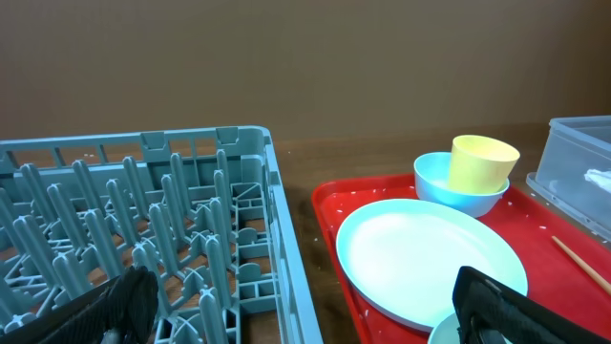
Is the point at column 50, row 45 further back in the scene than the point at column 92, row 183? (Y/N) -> Y.
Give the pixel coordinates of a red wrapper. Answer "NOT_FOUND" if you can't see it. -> NOT_FOUND
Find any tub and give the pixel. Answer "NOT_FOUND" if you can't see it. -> column 582, row 163
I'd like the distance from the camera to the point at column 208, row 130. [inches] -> Approximately 15.9 inches.
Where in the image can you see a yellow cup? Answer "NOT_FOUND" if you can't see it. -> column 482, row 163
